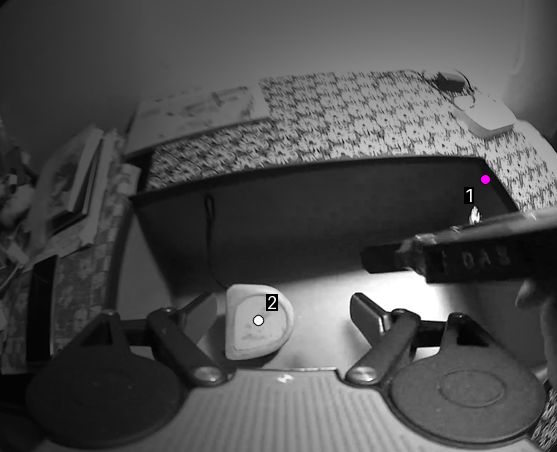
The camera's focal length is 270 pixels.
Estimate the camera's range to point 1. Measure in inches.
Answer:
~7.5 inches
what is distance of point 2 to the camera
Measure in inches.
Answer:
~8.1 inches
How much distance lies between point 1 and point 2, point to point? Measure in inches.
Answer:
~9.6 inches
